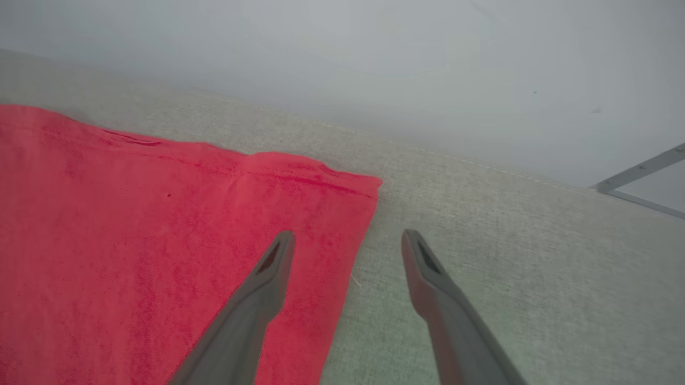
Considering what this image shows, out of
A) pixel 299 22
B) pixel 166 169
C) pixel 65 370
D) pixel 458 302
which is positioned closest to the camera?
pixel 458 302

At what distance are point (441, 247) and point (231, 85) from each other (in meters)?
0.311

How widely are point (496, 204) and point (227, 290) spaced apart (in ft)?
0.642

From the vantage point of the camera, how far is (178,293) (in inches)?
6.14

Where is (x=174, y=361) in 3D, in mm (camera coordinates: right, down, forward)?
(-91, 92, 139)

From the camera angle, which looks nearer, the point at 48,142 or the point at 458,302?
the point at 458,302

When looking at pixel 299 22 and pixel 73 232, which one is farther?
pixel 299 22

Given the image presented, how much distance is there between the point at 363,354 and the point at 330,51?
270mm

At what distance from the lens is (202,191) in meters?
0.193

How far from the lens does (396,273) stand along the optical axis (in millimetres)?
170

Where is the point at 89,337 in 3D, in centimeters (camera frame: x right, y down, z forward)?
(-14.4, 8.3, 14.2)

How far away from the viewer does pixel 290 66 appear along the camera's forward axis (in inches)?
11.55

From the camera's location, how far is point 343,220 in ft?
0.631

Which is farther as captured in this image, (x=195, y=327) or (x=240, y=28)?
(x=240, y=28)

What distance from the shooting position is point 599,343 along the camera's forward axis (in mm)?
157

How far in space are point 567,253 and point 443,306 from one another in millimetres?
172

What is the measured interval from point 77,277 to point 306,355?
0.151 meters

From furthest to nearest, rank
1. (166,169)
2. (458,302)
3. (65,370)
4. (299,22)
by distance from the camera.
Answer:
(299,22) → (166,169) → (65,370) → (458,302)

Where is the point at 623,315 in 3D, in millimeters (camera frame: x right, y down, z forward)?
(187, 82, 165)

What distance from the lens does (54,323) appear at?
5.74 inches

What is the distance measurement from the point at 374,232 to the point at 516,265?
9.8cm

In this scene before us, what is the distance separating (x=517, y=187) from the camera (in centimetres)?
20.6

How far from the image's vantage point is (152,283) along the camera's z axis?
15.8cm
